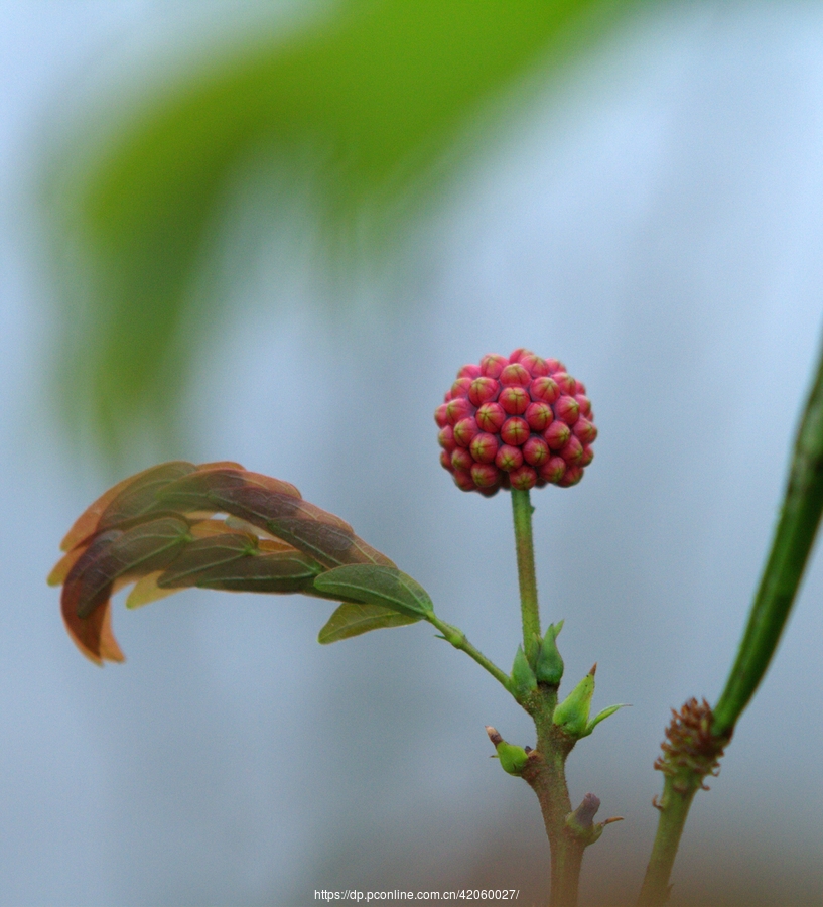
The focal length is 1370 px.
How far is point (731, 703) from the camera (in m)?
0.090
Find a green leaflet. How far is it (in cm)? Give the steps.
Position in the image: (377, 588)
Opposite edges: (317, 576), (430, 601)
Apparent span = √((430 - 317)² + (601 - 576)²) = 116 px
Physical span ≈ 1.0 cm
Depth = focal length · physical span / apparent span = 1370 · 1.0 / 116 = 11.8 cm
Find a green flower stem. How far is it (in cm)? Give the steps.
Position in the image: (526, 570)
Opposite edges: (520, 492), (532, 661)
Apparent span = √((532 - 520)² + (661 - 492)²) = 169 px
Physical span ≈ 1.5 cm
Depth = focal length · physical span / apparent span = 1370 · 1.5 / 169 = 12.2 cm
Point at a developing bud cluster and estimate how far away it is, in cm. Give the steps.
Position in the image: (515, 425)
Opposite edges: (440, 429), (593, 417)
Apparent span = √((593 - 440)² + (429 - 417)²) = 153 px
Physical span ≈ 1.4 cm
Depth = focal length · physical span / apparent span = 1370 · 1.4 / 153 = 12.5 cm
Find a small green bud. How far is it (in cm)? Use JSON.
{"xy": [576, 707], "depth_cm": 11.5}
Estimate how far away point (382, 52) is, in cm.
14.8
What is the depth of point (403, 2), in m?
0.149
